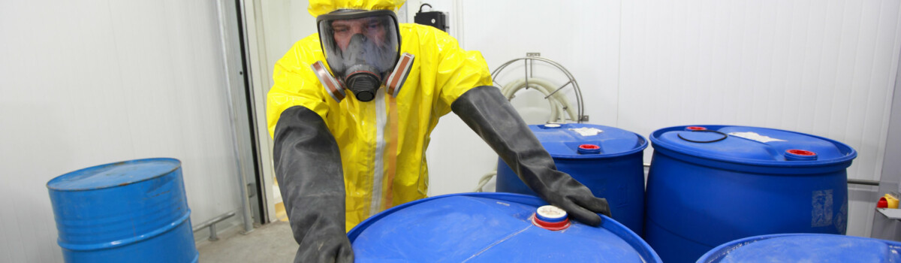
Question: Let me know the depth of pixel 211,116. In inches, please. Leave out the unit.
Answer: 104.2

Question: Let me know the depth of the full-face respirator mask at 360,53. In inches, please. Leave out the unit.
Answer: 46.4

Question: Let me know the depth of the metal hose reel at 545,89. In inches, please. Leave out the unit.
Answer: 87.4

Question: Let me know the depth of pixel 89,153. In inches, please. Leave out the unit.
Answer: 83.3

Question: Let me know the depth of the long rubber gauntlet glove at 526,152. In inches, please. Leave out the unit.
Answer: 47.2

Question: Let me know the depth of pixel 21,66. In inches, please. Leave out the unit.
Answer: 74.2

